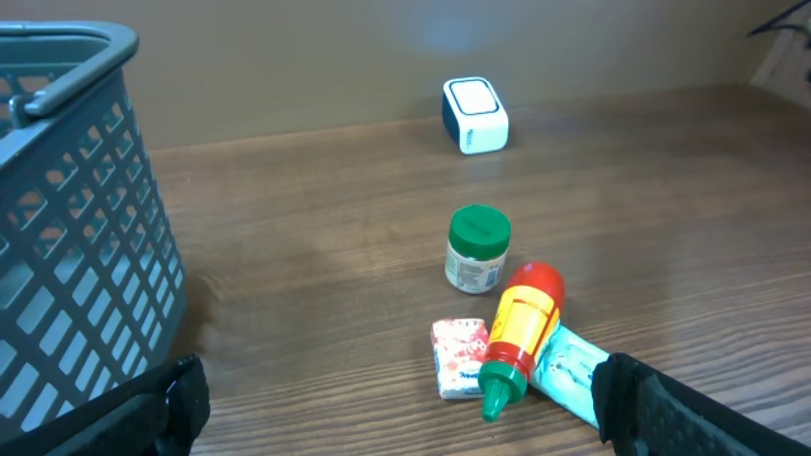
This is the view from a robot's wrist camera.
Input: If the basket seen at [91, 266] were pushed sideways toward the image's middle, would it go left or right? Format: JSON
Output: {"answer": "right"}
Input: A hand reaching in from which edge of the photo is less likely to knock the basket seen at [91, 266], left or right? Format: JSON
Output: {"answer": "right"}
